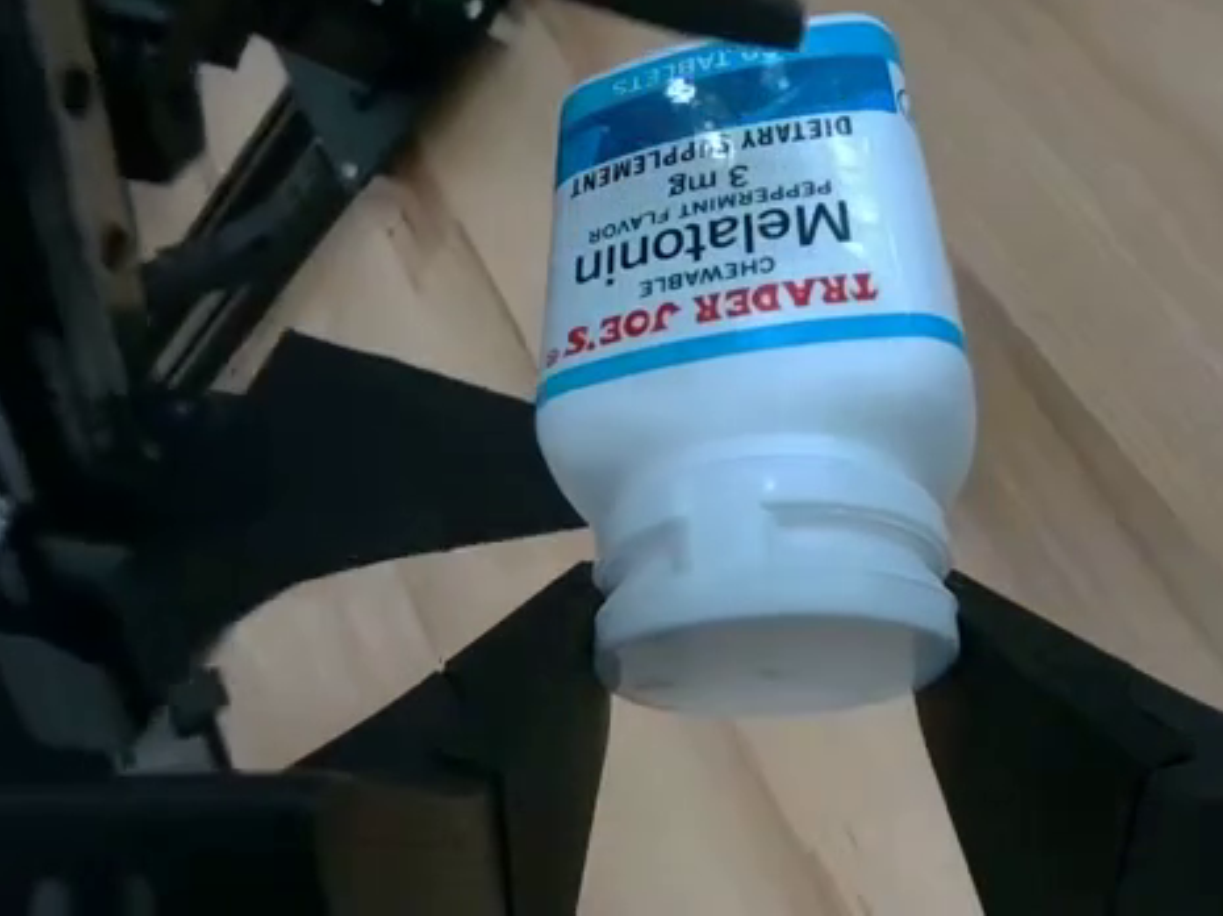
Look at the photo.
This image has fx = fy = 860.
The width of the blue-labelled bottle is 48 mm.
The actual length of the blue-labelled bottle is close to 84 mm.
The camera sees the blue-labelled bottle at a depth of 91 mm.
